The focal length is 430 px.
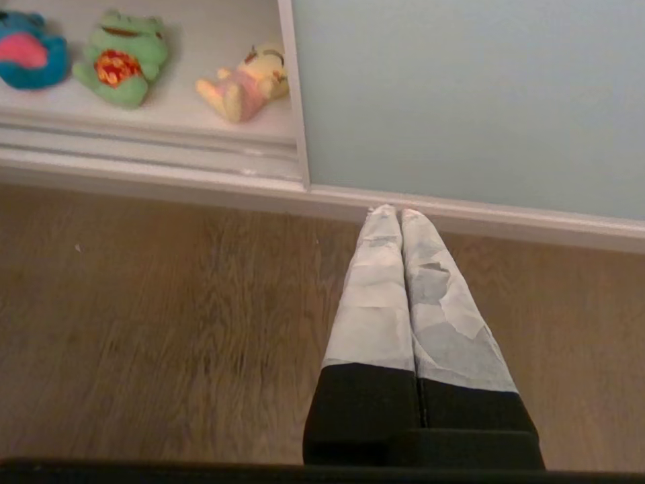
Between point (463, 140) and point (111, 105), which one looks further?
point (111, 105)

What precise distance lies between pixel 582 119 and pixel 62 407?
85.4 centimetres

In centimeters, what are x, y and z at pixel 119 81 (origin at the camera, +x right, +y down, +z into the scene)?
(-35.1, -27.8, 77.6)

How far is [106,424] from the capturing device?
0.684 metres

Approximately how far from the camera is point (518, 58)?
44.1 centimetres

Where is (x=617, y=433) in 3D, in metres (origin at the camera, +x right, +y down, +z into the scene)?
(0.487, 0.316, 0.664)

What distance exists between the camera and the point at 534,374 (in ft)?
2.306

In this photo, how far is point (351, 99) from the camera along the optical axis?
1.776ft

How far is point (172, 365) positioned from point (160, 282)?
147mm

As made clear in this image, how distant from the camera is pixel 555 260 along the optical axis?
781 mm

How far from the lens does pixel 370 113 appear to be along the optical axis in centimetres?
55.6

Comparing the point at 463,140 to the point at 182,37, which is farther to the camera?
the point at 182,37

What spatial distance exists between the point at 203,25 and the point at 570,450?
3.418 feet

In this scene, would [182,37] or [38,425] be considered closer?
[38,425]

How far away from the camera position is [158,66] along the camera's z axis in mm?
817

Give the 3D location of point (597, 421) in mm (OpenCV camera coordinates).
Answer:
(458, 298, 672)

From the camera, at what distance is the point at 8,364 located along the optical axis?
726 millimetres

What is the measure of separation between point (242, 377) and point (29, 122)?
612 mm

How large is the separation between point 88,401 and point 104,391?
0.087ft

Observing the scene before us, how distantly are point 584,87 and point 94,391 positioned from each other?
31.93 inches

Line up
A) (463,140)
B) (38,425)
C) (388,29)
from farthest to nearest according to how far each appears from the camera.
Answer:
(38,425), (463,140), (388,29)

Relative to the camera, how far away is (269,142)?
2.624 ft

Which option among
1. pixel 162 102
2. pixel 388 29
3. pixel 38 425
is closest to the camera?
pixel 388 29
